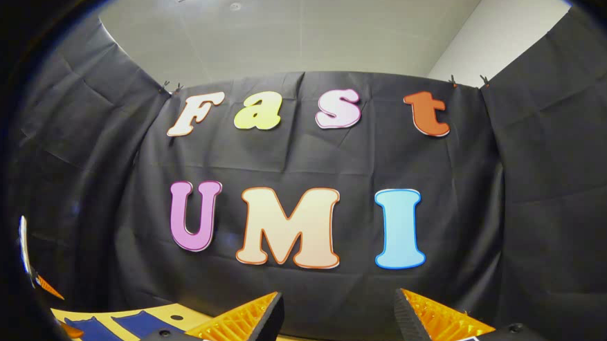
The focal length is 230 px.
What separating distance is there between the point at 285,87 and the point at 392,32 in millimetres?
1328

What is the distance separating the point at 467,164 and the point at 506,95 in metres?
0.450

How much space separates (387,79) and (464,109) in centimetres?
36.7

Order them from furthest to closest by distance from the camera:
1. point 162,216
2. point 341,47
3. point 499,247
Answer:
point 341,47 > point 162,216 > point 499,247

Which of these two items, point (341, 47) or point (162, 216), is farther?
point (341, 47)

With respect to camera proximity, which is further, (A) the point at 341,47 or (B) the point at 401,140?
(A) the point at 341,47

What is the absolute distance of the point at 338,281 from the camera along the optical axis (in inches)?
21.93

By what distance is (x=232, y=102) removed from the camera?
0.882 metres

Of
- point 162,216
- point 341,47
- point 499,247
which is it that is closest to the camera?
point 499,247

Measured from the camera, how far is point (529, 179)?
44.4cm

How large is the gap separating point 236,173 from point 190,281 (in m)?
0.490

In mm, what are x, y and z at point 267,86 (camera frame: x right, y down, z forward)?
(-169, -420, 897)

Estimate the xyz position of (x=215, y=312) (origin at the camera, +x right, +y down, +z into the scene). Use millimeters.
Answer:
(-361, 572, 608)

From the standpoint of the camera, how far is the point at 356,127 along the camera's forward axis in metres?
0.743

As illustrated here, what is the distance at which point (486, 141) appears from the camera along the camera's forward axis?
2.120 feet

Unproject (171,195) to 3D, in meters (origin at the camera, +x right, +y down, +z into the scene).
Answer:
(-0.508, 0.087, 0.724)

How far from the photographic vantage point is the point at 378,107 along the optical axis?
0.766 metres

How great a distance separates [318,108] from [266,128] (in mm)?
204

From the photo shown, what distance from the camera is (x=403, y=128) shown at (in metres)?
0.714

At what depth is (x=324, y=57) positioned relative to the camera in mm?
1791

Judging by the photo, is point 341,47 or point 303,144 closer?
point 303,144

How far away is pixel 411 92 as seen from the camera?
0.785 m

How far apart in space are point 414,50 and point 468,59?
58.5cm
